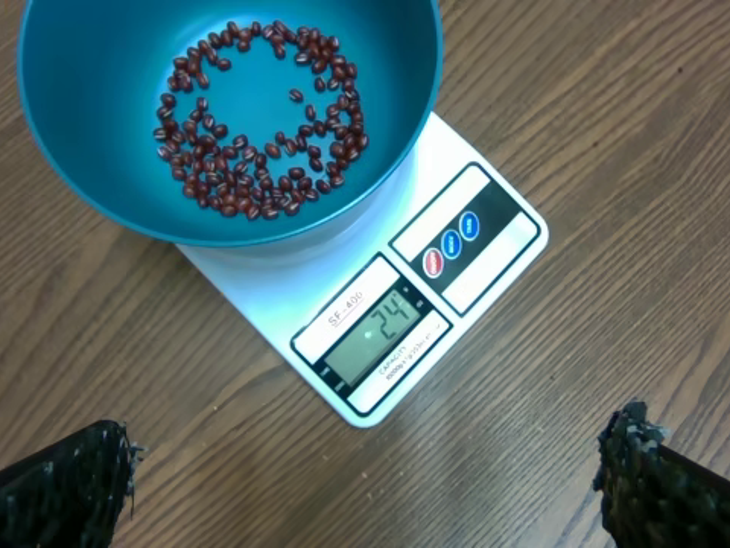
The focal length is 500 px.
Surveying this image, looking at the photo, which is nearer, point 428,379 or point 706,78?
point 428,379

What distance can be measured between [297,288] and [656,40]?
0.276m

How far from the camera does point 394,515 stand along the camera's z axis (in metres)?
0.259

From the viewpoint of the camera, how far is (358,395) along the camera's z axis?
0.254 meters

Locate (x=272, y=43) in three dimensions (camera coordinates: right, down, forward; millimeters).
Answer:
(-48, -121, 260)

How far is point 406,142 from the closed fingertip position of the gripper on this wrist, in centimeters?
13.6

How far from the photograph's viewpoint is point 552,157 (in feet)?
0.970

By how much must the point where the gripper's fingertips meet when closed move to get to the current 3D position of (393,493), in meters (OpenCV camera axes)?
(0.015, 0.082, 0.165)

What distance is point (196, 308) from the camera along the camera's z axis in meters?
0.279

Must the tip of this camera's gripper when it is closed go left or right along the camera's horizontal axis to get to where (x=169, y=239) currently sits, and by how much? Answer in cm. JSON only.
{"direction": "left", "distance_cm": 7.1}

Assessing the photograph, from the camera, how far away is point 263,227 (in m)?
0.243

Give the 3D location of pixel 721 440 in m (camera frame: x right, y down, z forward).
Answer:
(0.196, 0.091, 0.265)

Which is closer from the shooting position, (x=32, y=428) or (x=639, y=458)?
(x=639, y=458)

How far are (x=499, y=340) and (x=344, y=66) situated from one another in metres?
0.170

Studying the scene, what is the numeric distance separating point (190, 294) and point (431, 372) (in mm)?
141

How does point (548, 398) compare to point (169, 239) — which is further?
point (548, 398)

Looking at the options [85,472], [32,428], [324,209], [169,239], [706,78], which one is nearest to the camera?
[85,472]

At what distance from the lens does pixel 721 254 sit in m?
0.284

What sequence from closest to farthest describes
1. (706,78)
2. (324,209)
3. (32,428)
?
1. (324,209)
2. (32,428)
3. (706,78)

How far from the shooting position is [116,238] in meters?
0.286

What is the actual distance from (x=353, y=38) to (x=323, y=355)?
6.53 inches

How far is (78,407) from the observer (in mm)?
269

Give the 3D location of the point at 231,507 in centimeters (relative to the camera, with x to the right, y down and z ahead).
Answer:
(-7.0, 12.3, 25.9)

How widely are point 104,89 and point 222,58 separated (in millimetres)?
60

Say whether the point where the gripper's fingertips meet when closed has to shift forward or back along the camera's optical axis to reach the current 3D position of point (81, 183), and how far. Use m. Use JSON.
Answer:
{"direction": "forward", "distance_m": 0.092}

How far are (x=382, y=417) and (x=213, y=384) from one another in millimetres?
94

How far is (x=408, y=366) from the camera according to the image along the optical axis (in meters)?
0.257
